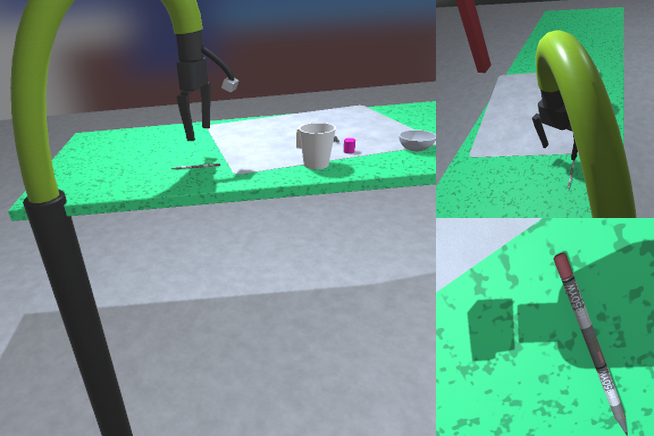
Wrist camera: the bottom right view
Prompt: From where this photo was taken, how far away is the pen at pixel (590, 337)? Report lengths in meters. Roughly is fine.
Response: about 0.19 m

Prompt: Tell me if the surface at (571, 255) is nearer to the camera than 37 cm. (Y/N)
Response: Y

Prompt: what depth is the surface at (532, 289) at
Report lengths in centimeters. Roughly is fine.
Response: about 19 cm

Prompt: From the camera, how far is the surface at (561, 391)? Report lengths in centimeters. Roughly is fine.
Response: about 21 cm

